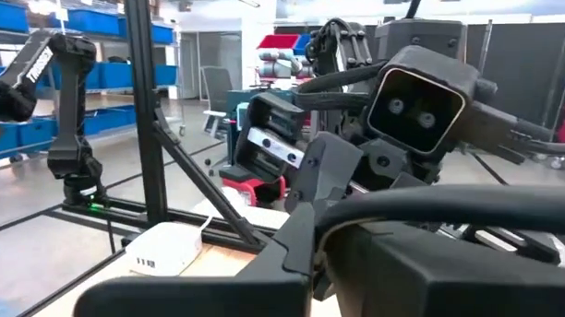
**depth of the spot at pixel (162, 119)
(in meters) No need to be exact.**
Roughly 0.56 m from the viewpoint.

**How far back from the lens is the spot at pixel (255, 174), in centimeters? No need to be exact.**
Maybe 21 cm.

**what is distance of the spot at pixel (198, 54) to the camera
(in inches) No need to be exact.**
It's about 186 in away.

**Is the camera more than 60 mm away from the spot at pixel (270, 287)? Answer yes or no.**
no

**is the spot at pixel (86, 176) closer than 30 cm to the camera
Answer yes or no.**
no

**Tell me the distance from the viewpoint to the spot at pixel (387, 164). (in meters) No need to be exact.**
Roughly 0.17 m.

